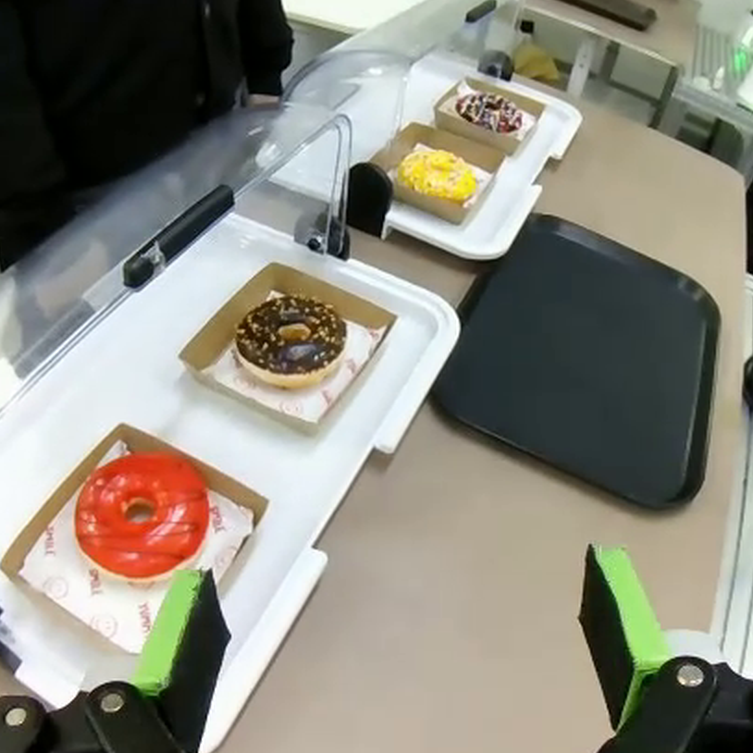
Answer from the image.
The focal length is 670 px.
Need the closer of the red donut at [145, 502] and the small brown cardboard tray at [206, 348] to the camera.
The red donut

The dark sprinkled donut at [293, 335] width? No need to be exact.
Approx. 9 cm

From the camera, how far is the yellow donut at [432, 172]? No need to be exact.
Approx. 71 cm

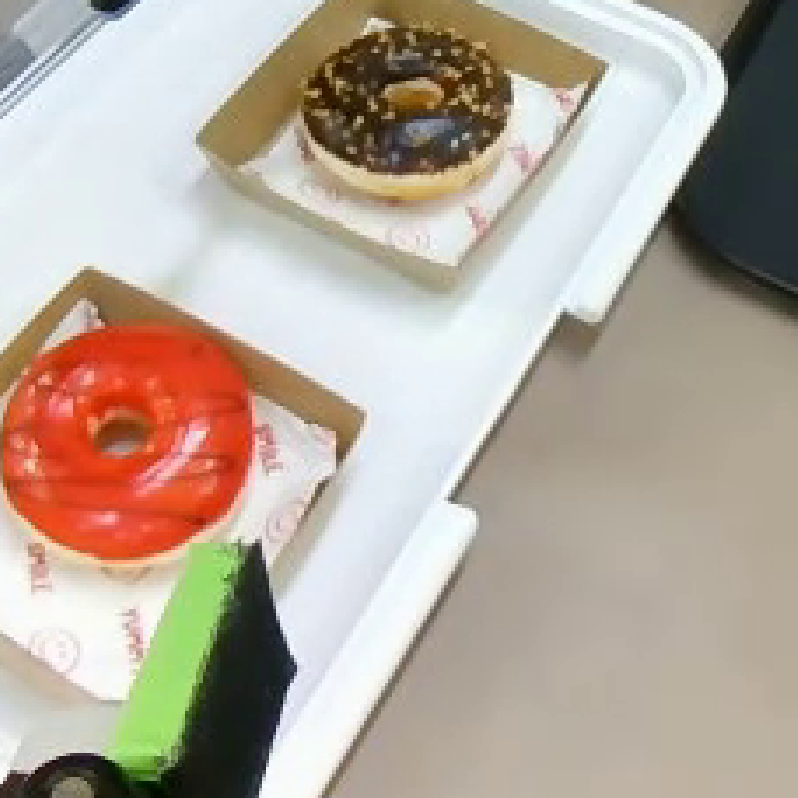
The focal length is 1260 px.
Need the closer of the red donut at [124, 449] and the small brown cardboard tray at [257, 113] to the camera.
The red donut

The chocolate-glazed donut at [404, 113] width? No need to be exact.
Approx. 9 cm

From the camera, how far is the chocolate-glazed donut at [404, 113]? No need to be exact.
Approx. 54 cm

